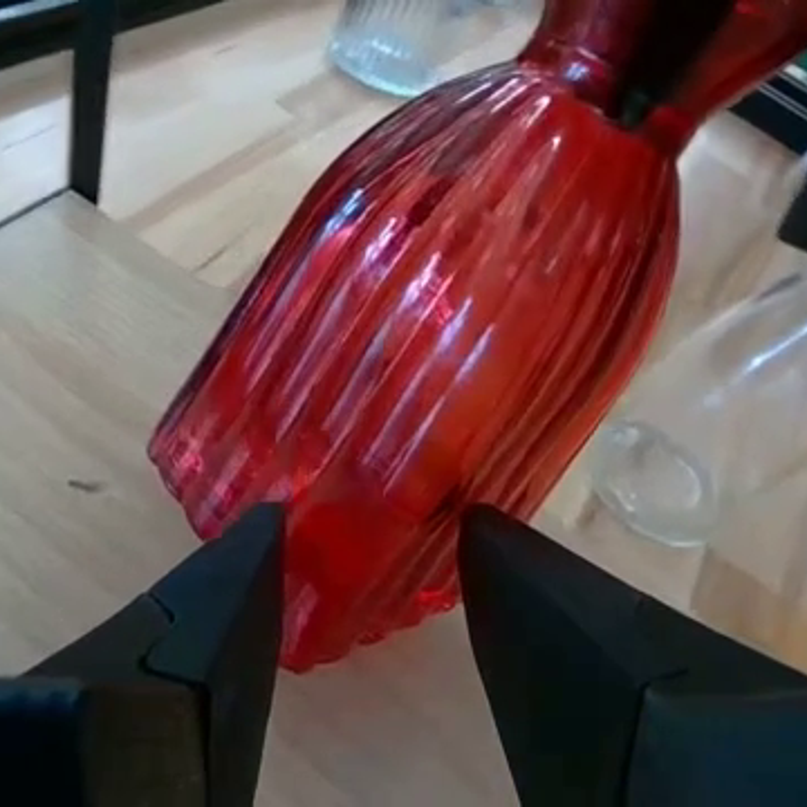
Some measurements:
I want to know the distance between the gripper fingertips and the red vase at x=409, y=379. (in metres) approximately 0.026 metres
